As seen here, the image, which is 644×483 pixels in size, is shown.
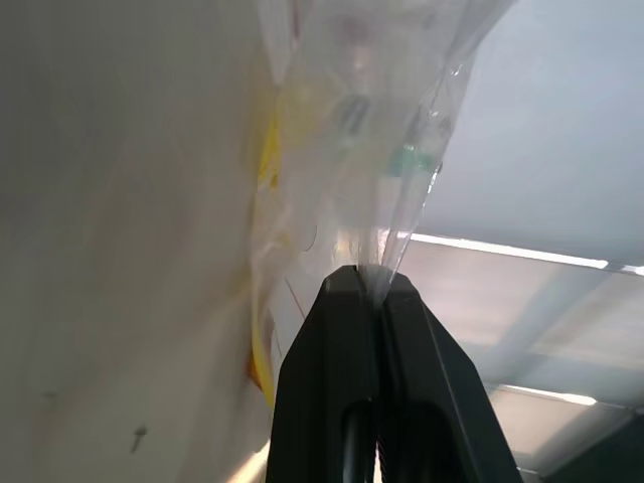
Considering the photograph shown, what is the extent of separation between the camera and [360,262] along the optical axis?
0.092 metres

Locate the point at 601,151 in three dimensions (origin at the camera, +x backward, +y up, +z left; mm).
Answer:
(-784, 186, -558)

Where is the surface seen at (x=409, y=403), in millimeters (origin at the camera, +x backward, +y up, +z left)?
(-60, -24, -13)

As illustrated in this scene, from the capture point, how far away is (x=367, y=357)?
0.066 meters

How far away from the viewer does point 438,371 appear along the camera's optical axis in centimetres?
6.3

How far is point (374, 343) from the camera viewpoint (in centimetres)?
7.0

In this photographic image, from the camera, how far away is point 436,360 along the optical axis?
65mm

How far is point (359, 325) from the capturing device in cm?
7.1

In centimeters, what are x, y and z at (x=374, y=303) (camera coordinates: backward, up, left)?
(-8.0, -1.2, -1.1)

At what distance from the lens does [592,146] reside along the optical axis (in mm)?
780

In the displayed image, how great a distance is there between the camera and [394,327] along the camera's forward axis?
2.78 inches

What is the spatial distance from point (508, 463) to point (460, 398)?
0.010 meters

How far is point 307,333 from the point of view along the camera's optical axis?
74 millimetres
